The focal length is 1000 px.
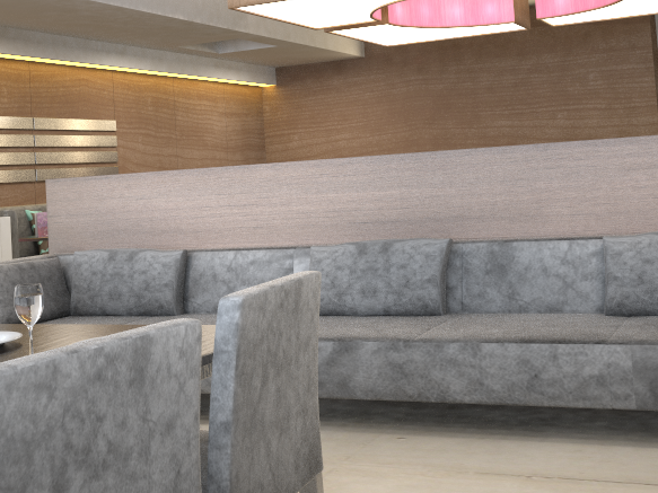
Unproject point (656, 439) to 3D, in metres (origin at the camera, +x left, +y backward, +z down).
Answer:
(-1.07, -3.40, 0.63)

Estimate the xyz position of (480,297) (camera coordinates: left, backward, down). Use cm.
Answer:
(-61, -409, 20)

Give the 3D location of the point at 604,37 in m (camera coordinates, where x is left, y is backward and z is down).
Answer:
(-2.70, -9.61, -2.03)

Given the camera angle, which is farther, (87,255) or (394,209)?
(87,255)

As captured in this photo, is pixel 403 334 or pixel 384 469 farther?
pixel 403 334

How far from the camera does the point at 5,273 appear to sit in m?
4.54

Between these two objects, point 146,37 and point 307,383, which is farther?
point 146,37

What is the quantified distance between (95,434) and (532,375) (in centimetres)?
240

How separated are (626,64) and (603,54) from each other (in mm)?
248

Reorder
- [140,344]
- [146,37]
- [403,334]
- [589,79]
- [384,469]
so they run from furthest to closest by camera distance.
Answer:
[589,79]
[146,37]
[403,334]
[384,469]
[140,344]

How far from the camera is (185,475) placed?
4.44 ft

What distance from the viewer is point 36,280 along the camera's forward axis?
4.70 meters

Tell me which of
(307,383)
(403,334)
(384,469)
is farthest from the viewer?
(403,334)

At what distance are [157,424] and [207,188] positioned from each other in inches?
141

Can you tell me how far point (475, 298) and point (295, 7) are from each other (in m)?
2.31

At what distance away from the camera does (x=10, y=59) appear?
7.53m

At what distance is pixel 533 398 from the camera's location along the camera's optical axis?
134 inches

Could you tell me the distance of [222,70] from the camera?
10065 millimetres

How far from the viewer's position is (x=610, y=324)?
359cm

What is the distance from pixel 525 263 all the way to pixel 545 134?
6.19 meters

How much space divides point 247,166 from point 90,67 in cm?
416

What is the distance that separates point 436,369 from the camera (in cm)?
353

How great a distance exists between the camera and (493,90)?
10.1 m
